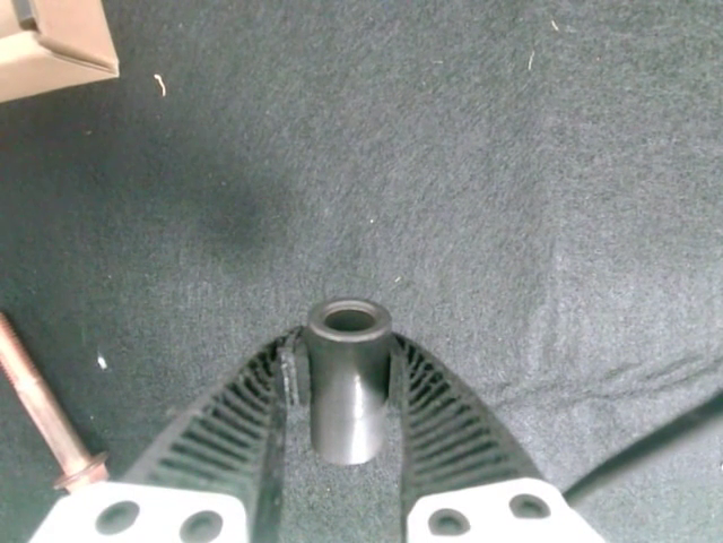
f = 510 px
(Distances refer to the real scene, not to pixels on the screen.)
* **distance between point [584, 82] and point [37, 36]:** 164 mm
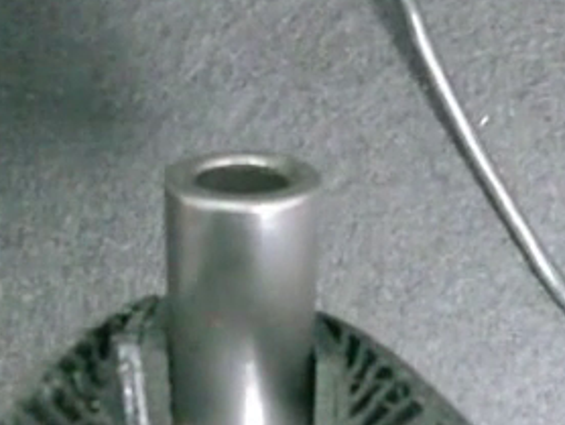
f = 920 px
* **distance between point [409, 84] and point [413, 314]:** 45 mm
